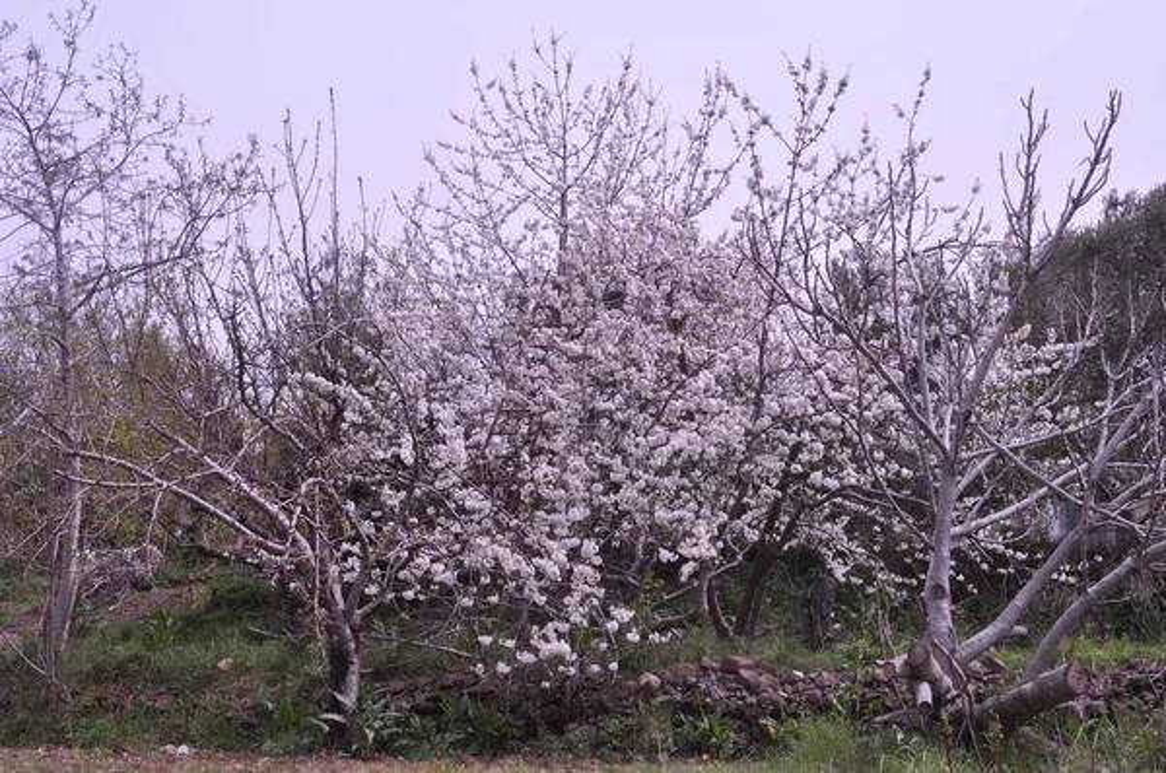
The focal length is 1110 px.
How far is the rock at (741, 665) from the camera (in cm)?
712.1
